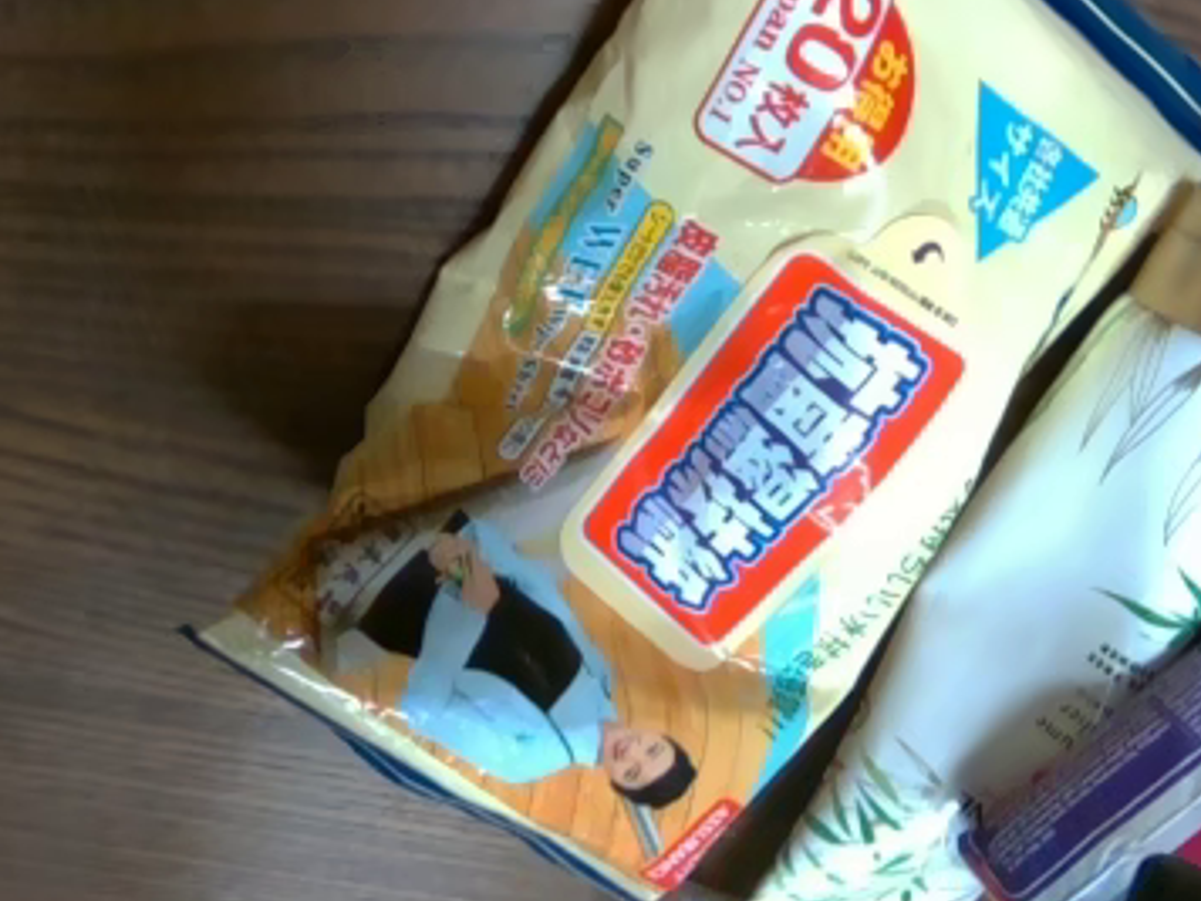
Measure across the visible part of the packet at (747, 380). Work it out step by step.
True size ≈ 11.0 cm
Endpoints: (509, 202), (943, 528)
Size in the image = √((943 − 509)² + (528 − 202)²) = 543 px
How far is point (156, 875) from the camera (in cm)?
30.0
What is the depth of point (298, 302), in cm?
23.9
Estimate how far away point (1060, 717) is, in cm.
24.5
